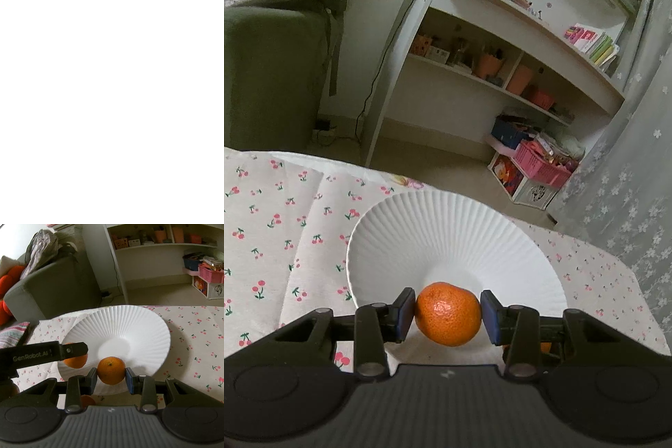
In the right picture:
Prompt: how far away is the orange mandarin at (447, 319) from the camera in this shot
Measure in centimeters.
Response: 13.2 cm.

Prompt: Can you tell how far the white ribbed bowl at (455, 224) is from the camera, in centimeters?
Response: 27.3 cm.

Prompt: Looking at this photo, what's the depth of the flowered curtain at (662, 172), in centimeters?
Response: 66.5 cm.

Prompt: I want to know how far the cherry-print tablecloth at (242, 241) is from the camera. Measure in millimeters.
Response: 180 mm.

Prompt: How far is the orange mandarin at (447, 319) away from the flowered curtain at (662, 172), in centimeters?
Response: 96.5 cm.

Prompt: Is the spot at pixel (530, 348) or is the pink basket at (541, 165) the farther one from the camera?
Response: The pink basket at (541, 165).

